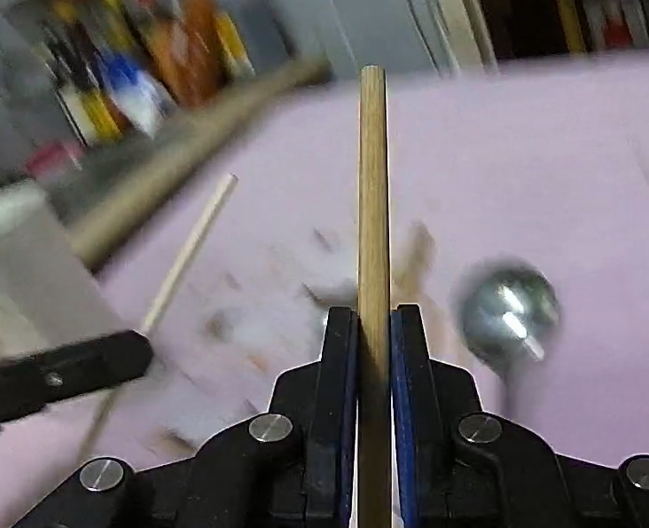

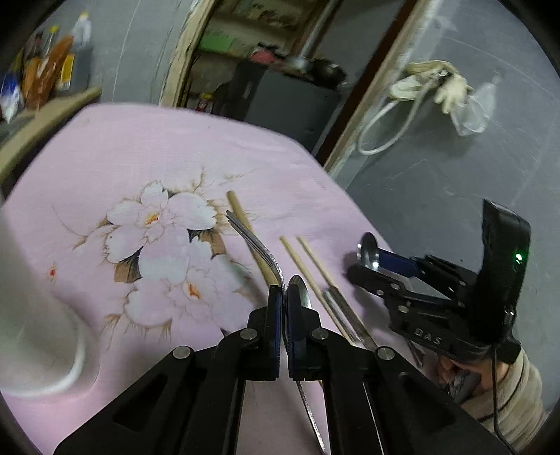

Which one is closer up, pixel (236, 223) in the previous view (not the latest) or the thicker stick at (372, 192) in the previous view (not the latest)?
The thicker stick at (372, 192) in the previous view (not the latest).

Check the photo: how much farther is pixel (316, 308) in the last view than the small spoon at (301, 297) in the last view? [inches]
Something like 1.9 inches.

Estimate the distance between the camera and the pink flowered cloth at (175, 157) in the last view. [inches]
The camera is 8.7 inches from the pink flowered cloth at (175, 157) in the last view.

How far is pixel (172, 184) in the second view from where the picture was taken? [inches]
Depth: 7.5 inches.

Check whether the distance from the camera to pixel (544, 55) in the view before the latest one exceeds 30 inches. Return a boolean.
true

